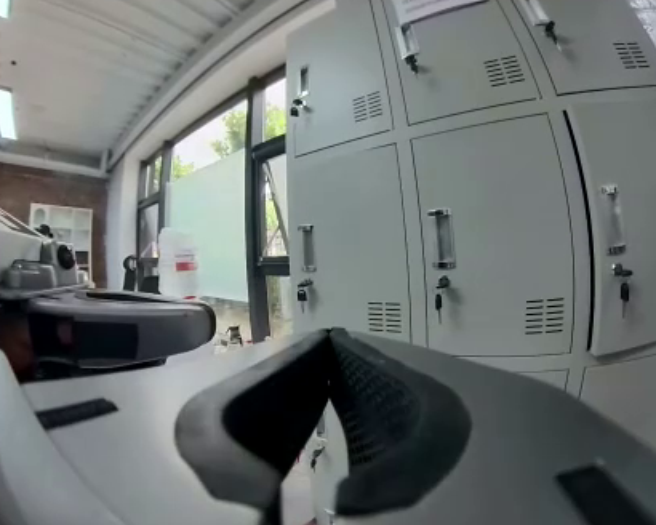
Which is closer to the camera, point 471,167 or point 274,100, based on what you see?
point 471,167

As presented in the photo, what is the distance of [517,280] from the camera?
0.348 meters

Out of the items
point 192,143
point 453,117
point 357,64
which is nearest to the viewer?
point 453,117

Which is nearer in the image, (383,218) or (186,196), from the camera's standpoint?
(383,218)

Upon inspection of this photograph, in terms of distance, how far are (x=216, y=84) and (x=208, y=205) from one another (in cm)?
107.1

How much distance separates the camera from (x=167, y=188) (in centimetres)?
245.1

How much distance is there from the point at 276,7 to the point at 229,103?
0.998m

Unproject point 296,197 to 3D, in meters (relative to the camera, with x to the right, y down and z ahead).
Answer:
(-0.076, -0.154, 0.563)

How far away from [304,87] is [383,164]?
0.326 m

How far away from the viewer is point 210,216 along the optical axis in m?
2.010

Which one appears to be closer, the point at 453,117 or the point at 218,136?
the point at 453,117

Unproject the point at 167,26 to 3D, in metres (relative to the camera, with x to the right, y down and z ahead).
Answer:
(-1.278, -1.707, 1.090)

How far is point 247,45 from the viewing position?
4.045 feet

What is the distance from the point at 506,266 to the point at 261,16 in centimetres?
188.6

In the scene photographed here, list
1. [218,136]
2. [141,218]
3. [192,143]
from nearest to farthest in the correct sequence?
1. [218,136]
2. [192,143]
3. [141,218]

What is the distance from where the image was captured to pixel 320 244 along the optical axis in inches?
21.21

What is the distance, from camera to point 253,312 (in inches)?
70.47

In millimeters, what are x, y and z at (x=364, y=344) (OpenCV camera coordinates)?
(15, 35, 101)

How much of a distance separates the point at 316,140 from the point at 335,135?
0.175ft

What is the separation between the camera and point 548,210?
1.007 ft

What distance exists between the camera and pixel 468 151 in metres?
0.362

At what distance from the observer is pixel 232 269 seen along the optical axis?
1900mm

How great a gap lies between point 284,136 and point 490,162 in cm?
141.9
